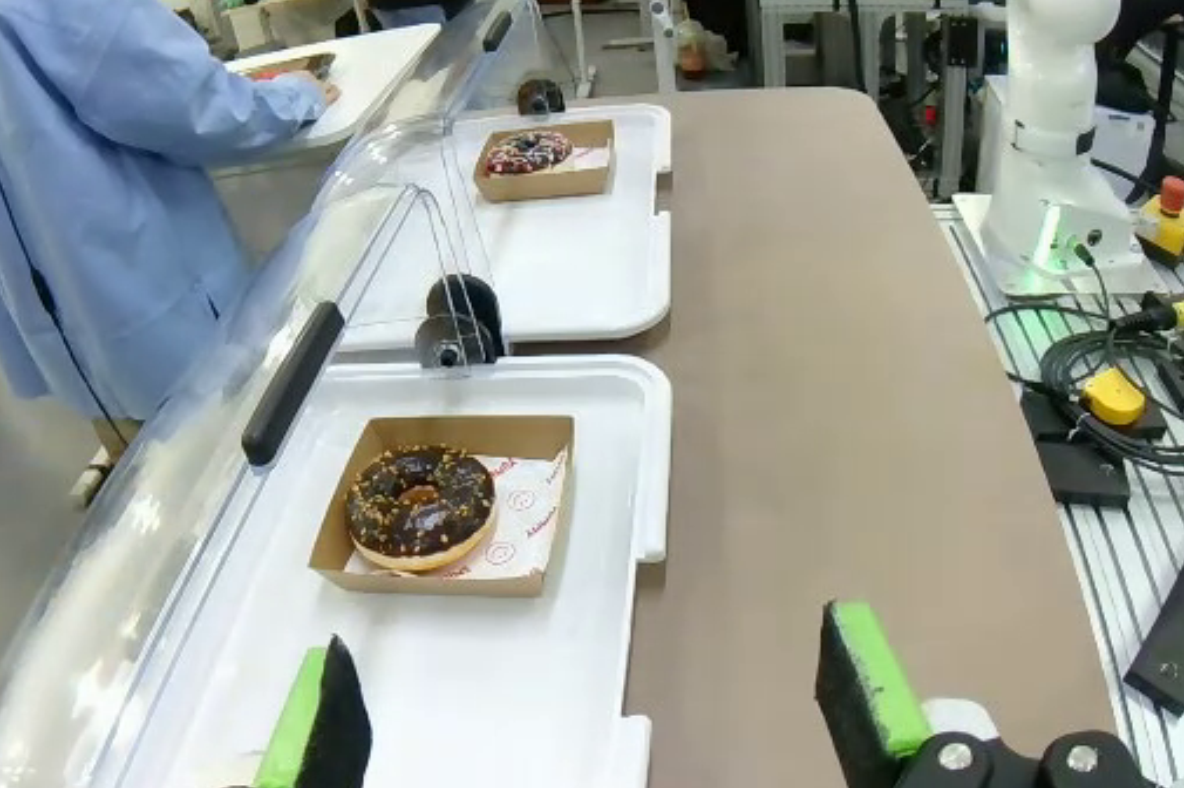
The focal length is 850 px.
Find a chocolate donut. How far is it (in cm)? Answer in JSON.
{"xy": [423, 505], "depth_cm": 51.2}
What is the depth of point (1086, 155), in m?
0.79
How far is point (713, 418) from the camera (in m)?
0.57
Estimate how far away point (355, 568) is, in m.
0.50
